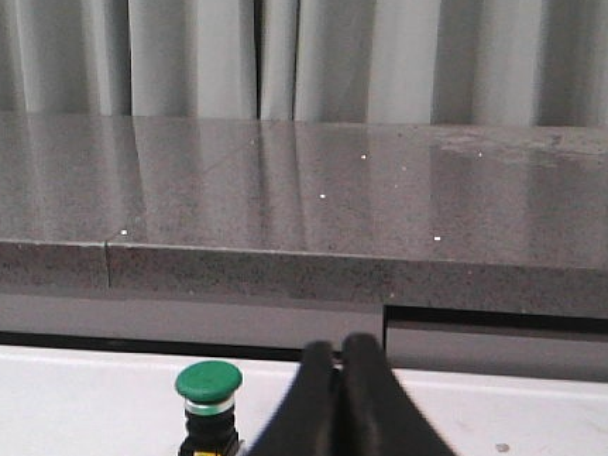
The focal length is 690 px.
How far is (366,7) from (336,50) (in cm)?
7.1

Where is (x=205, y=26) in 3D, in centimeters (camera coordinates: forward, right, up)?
(100.1, -14.2, 29.1)

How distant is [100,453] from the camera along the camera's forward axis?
47.1 centimetres

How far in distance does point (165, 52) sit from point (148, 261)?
548 millimetres

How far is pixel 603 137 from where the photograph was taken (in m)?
0.95

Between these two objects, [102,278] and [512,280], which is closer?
[512,280]

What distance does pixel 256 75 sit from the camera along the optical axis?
3.383ft

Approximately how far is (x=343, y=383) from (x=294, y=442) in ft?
0.05

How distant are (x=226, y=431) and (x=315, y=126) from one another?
0.66 metres

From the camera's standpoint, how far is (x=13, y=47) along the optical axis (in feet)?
3.57

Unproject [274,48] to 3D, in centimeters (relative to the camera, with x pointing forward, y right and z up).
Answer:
(99.2, -4.2, 25.7)

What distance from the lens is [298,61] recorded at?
3.264ft

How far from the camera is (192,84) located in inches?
41.12

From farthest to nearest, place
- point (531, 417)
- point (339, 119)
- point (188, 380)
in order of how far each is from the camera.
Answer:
1. point (339, 119)
2. point (531, 417)
3. point (188, 380)

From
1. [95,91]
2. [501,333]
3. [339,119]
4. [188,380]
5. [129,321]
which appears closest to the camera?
[188,380]

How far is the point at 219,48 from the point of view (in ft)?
3.32

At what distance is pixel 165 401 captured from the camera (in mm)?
528

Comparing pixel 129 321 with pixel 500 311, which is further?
pixel 129 321

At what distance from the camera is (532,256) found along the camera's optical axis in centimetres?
52.8

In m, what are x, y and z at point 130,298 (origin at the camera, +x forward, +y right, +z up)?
(0.591, -0.145, -0.059)

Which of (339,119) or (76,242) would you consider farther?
(339,119)

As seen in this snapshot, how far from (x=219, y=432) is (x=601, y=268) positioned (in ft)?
0.97

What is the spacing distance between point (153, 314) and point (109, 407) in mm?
94
